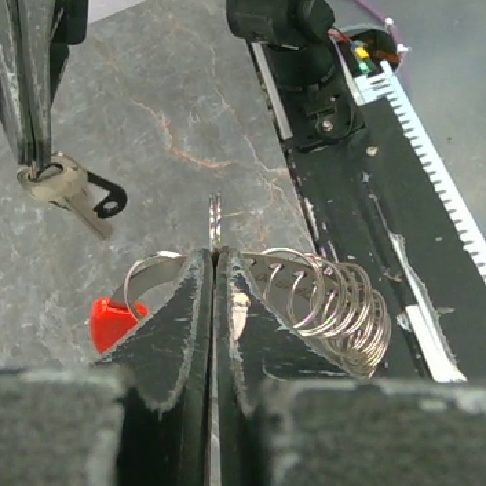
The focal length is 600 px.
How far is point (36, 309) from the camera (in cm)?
58.6
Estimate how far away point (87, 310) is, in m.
0.567
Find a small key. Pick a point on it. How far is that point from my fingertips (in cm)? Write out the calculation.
Where the fingertips would meet: pixel (214, 263), depth ≈ 14.9 cm
Small key: pixel (57, 187), depth ≈ 21.9 cm
Ahead = object depth − fingertip depth = 21.9 − 14.9 = 7.0 cm
Right of the fingertips ≈ -5.9 cm
Down from the fingertips ≈ -1.9 cm
Distance = √(ahead² + right² + down²) = √(7.0² + (-5.9)² + (-1.9)²) = 9.3 cm
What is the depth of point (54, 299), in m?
0.587
